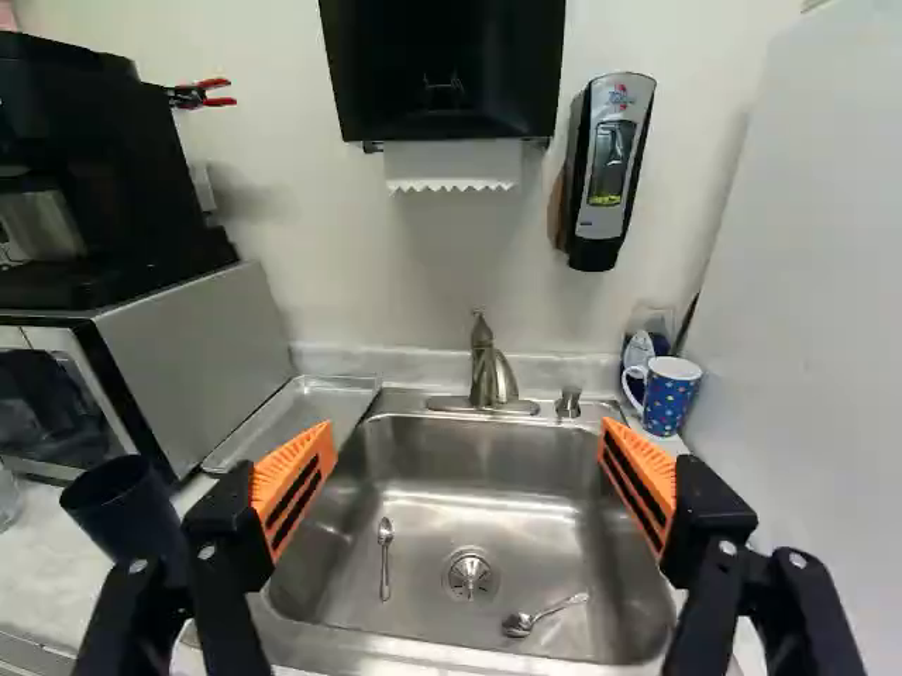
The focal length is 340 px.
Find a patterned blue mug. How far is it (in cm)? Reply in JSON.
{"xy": [671, 379], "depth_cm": 60.8}
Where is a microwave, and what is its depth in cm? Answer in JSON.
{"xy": [155, 376], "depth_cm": 50.5}
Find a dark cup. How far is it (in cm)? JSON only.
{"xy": [117, 500], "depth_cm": 36.1}
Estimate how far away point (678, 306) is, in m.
0.694
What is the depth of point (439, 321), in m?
0.813
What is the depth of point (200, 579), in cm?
9.6
